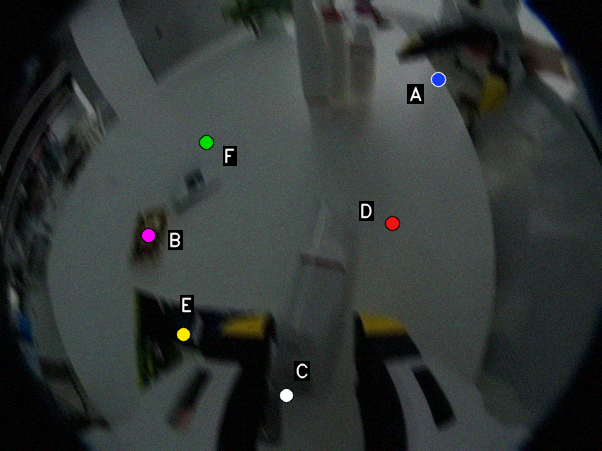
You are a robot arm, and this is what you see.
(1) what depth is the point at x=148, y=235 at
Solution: About 17.4 cm.
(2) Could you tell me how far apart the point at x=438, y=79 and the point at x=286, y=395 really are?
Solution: About 54.9 cm.
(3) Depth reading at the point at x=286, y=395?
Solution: About 10.3 cm.
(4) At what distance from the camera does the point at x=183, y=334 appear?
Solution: About 12.5 cm.
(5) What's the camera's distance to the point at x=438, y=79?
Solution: About 26.4 cm.
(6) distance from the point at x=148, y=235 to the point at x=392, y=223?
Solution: About 24.9 cm.
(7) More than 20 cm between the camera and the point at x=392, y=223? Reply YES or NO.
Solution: NO.
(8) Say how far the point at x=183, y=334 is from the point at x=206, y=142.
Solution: About 22.6 cm.
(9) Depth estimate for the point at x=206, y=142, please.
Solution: About 22.4 cm.
